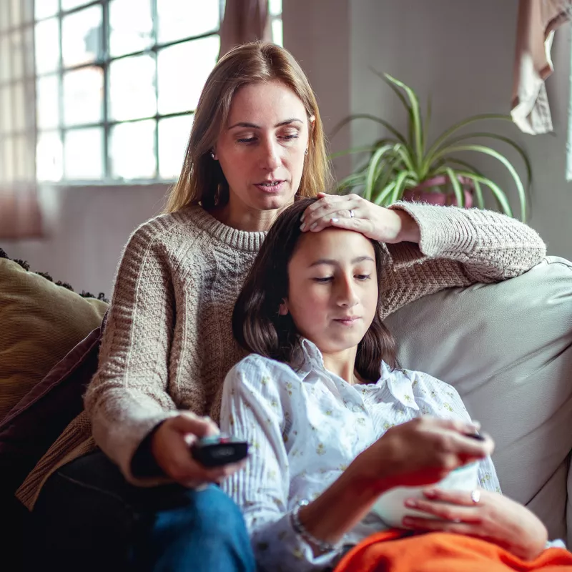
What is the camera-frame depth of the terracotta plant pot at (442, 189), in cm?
232.4
